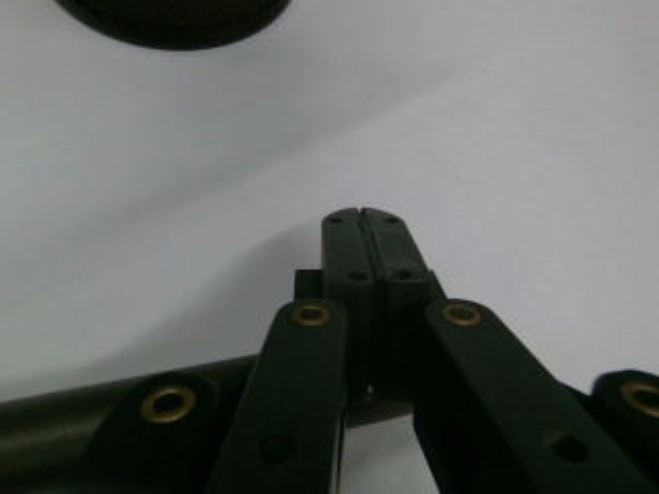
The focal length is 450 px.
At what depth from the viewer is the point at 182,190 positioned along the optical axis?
11.9 centimetres

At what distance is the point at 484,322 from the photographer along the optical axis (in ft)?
0.224

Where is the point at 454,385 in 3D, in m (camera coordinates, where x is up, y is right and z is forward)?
(-0.019, 0.017, 0.060)

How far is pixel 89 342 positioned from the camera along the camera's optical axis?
10.1 centimetres

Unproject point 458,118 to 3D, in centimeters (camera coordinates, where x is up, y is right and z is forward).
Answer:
(4.3, 4.3, 14.8)

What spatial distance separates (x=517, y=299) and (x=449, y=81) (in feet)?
0.254

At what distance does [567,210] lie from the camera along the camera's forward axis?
5.63 inches

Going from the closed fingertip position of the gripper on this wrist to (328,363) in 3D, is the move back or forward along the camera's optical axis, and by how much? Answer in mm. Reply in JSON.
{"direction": "back", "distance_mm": 53}

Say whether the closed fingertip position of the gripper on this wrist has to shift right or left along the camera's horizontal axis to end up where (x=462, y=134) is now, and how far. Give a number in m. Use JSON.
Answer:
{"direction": "right", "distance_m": 0.033}

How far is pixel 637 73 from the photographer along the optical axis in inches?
6.91

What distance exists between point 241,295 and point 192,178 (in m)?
0.036

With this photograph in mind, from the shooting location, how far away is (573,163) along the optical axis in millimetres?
151

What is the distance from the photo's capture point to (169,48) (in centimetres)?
13.5

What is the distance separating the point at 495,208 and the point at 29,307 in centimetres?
12.7

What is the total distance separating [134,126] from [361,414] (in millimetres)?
96

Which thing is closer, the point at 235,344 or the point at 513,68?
the point at 235,344

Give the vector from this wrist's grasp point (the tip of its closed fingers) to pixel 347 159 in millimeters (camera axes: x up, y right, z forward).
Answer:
(28, -5, 22)

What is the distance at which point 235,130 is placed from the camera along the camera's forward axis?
5.09 inches

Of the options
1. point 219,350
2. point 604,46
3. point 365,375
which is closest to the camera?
point 365,375

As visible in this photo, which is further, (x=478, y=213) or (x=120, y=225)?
(x=478, y=213)

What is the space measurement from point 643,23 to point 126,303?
0.744ft

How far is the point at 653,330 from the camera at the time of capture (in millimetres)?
133

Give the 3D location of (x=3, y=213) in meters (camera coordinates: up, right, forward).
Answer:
(0.008, -0.079, 0.108)

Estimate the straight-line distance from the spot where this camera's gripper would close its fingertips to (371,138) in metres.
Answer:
0.044

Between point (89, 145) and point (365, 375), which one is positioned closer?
point (365, 375)

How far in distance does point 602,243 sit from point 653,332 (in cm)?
3.0

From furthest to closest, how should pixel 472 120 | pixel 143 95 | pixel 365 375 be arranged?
pixel 472 120, pixel 143 95, pixel 365 375
